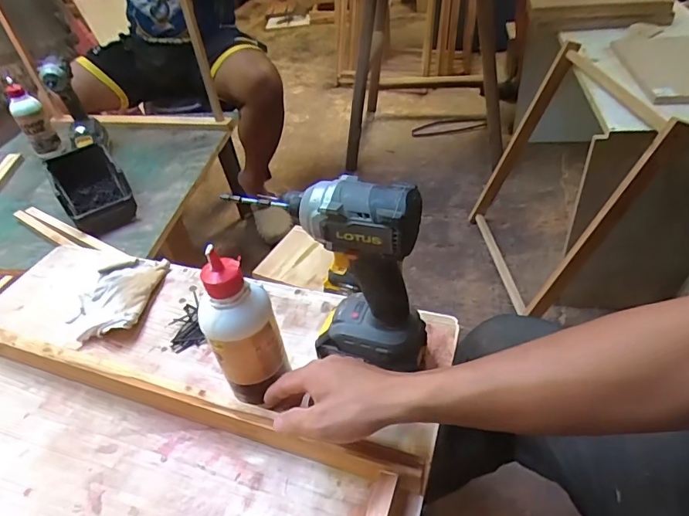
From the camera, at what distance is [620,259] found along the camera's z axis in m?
1.167

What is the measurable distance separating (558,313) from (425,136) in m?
1.251

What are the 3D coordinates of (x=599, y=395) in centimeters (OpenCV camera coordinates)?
(18.1, 9.8, 33.0)

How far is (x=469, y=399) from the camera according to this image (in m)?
0.360

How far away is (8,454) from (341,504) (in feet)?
1.225

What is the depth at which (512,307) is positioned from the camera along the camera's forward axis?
136.5 cm

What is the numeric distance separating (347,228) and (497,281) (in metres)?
1.160

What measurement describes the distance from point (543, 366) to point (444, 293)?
42.34 inches

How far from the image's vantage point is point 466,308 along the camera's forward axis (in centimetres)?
137.0

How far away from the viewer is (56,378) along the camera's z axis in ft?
1.927

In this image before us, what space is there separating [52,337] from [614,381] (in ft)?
2.193

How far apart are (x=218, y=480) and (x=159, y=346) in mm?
211

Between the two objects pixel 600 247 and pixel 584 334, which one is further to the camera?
pixel 600 247

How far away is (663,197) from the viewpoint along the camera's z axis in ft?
3.446

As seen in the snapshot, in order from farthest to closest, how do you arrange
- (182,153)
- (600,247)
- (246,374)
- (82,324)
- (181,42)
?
(181,42) > (182,153) > (600,247) > (82,324) > (246,374)

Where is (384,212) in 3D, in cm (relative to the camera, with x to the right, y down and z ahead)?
(3.2, -3.7, 37.2)

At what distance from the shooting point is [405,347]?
475 millimetres

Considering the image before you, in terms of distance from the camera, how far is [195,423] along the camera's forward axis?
1.681 ft

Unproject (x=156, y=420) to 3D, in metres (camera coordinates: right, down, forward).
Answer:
(-0.211, 0.183, 0.522)

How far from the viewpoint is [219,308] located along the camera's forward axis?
0.424 metres

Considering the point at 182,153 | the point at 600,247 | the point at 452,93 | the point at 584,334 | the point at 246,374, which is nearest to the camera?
the point at 584,334

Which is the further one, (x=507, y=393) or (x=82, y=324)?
(x=82, y=324)

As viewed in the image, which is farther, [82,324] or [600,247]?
[600,247]
